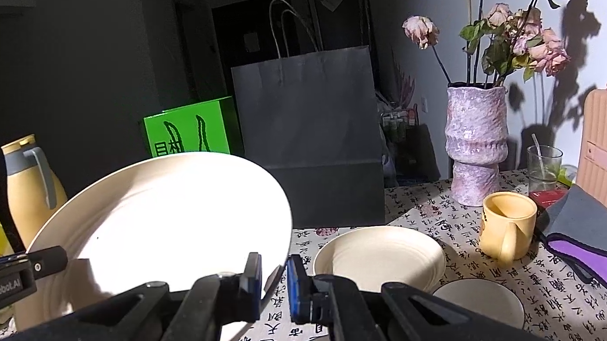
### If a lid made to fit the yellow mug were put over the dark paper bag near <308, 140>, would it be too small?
Yes.

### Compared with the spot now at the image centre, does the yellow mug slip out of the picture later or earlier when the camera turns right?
Later.

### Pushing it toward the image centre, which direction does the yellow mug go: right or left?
Left.

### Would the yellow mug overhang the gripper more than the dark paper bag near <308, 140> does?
No.

